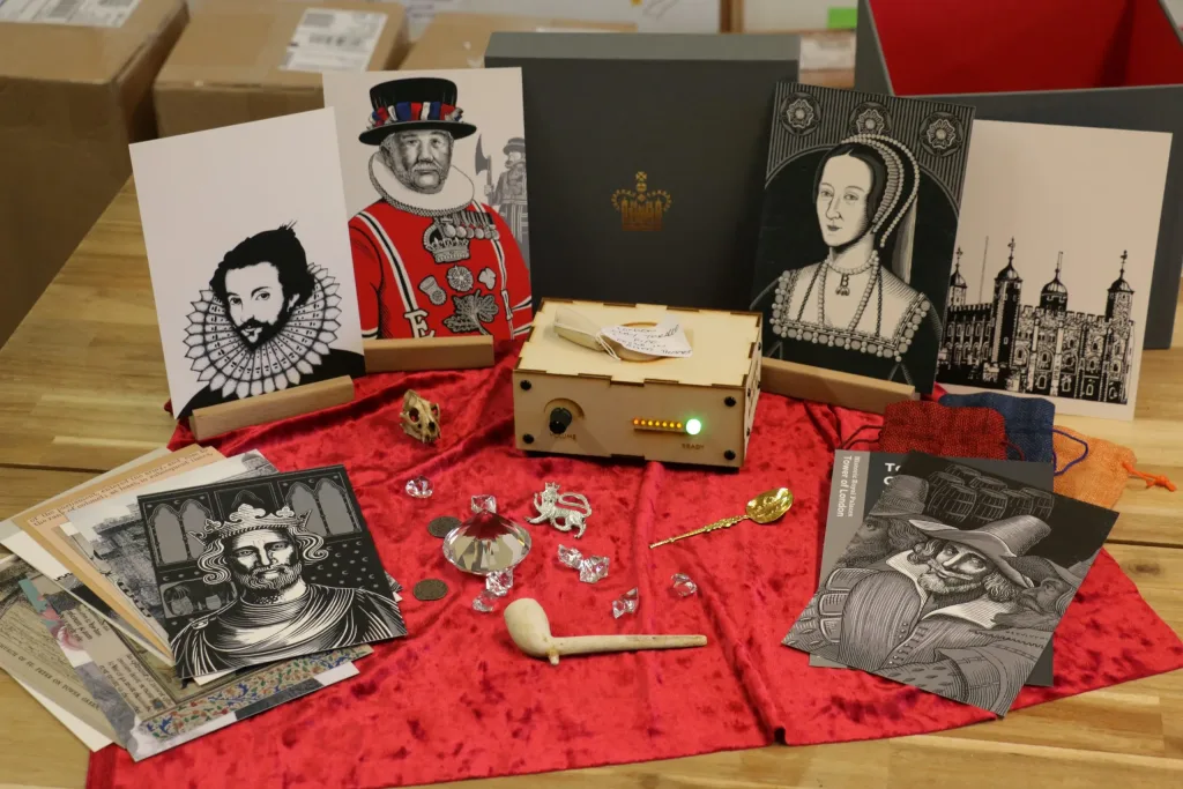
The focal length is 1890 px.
**Question:** Tell me if the tower of london illustration card located at [953, 581] is wider than 0.3 m.
**Answer:** Nope

**Question:** Along the viewing direction, how far away is the tower of london illustration card located at [953, 581]? A rough figure will do.
**Answer:** The tower of london illustration card located at [953, 581] is at a depth of 1.1 m.

**Question:** Is the black and white portrait of woman's width under 0.077 m?
**Answer:** Nope

**Question:** Which one is physically bigger: the black and white portrait of woman, or the laser-cut wooden box located at [641, 389]?
**Answer:** Between the laser-cut wooden box located at [641, 389] and the black and white portrait of woman, the bigger item is the black and white portrait of woman.

